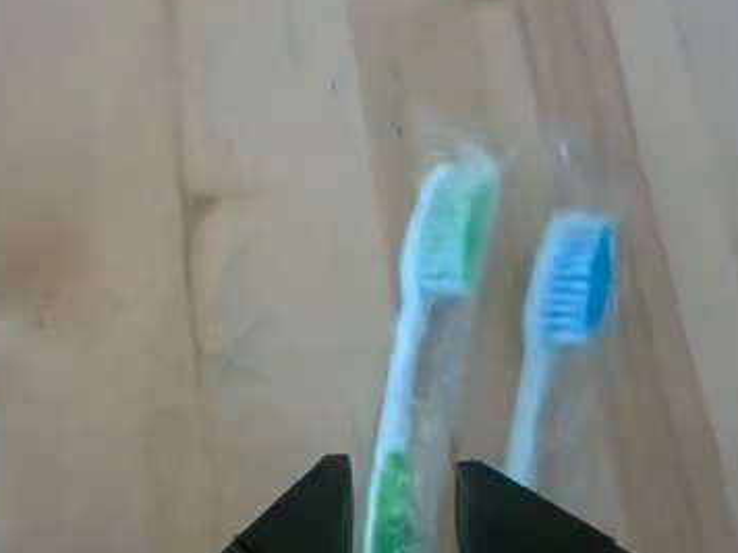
* **TCP to the wrapped green toothbrush @ column 415, row 344 along tool axis:** 42 mm
* **the wrapped green toothbrush @ column 415, row 344 horizontal offset from tool tip:** 5 mm right
* **in-hand camera vertical offset from the tool axis to the wrapped green toothbrush @ column 415, row 344:** 11 mm up
